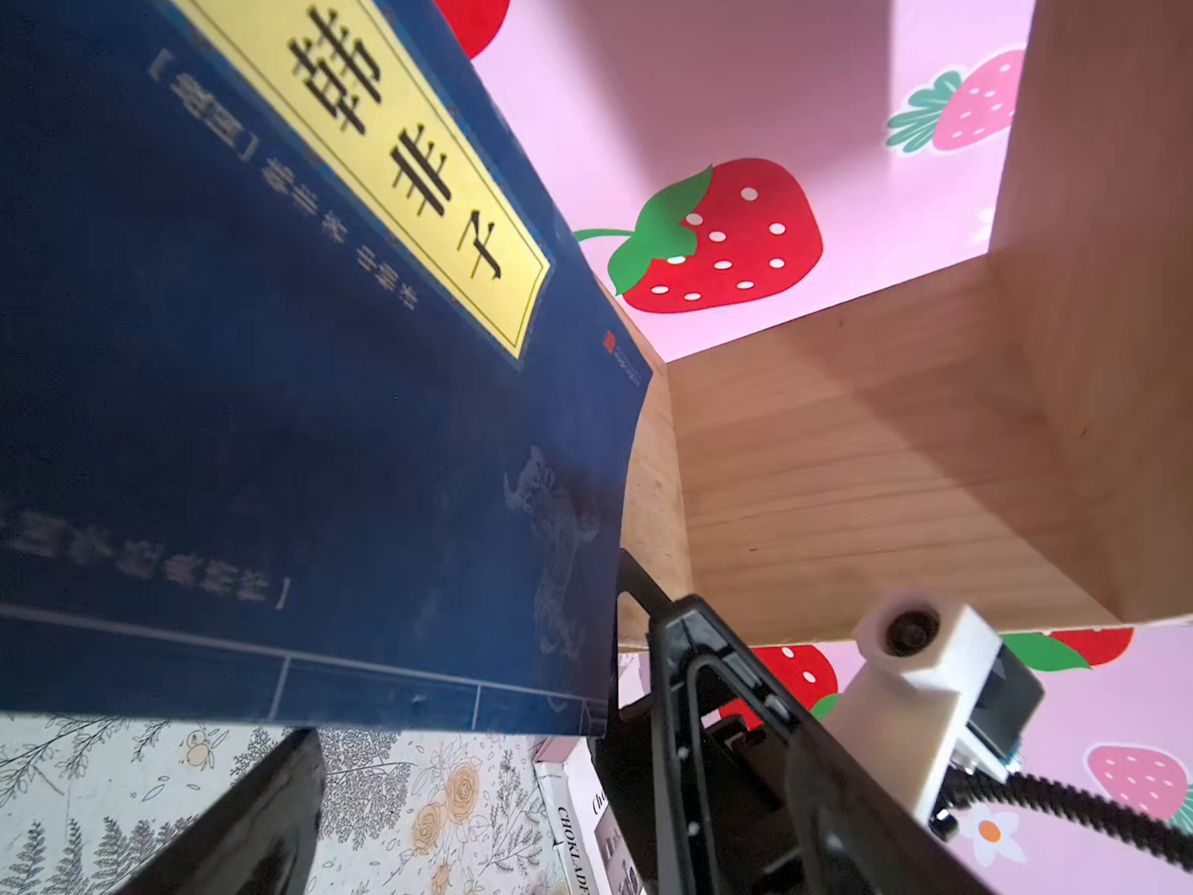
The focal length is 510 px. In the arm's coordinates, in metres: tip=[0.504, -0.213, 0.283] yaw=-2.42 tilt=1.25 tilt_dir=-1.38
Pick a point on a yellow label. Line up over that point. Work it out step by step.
Yellow label: pixel (301, 29)
Going straight down, the gripper lands at: (32, 759)
Gap right in the image ~ -0.074 m (as if seen from straight overhead; perspective puts the point's pixel right of the landing spot)
Gap up in the image ~ 0.107 m
Image right, in the arm's axes = (cos(yaw), sin(yaw)) = (cos(-2.42), sin(-2.42)) = (-0.751, -0.661)
Image up, in the arm's axes = (-sin(yaw), cos(yaw)) = (0.661, -0.751)
Move = gap right * image right + gap up * image up = -0.074 * (-0.751, -0.661) + 0.107 * (0.661, -0.751) = (0.126, -0.031) m
Target = tip + move = (0.504, -0.213) + (0.126, -0.031) = (0.630, -0.244) m
Distance to move = sqrt(0.126**2 + (-0.031)**2) = 0.130 m
Lined up already (within 0.02 m)? 0.130 >= 0.02, so no
